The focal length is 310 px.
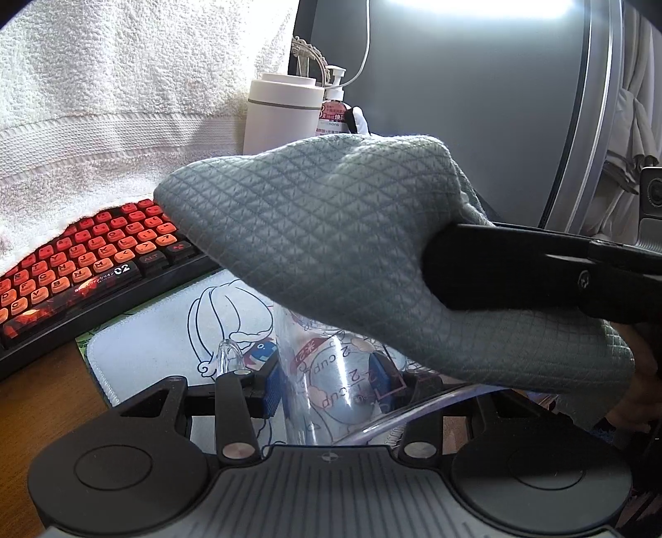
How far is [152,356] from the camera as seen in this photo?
155 mm

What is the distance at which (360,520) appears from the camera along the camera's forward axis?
3.8cm

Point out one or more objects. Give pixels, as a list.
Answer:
- grey-green cloth (331, 248)
- table (37, 397)
- white mouse mat (166, 344)
- clear measuring cup (331, 373)
- red keyboard (83, 265)

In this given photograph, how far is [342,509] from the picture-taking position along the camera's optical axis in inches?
1.62

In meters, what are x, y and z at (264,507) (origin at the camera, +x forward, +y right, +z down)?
(0.041, -0.012, 0.039)

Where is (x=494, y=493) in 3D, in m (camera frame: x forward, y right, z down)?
(0.038, 0.028, 0.037)

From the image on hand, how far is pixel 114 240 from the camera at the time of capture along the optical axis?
198 mm

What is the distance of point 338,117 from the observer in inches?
16.18

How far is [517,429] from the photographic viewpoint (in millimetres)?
59

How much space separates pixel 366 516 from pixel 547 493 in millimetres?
33

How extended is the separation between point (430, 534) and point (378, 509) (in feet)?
0.034

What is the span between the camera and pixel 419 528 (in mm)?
35

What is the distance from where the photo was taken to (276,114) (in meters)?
0.318
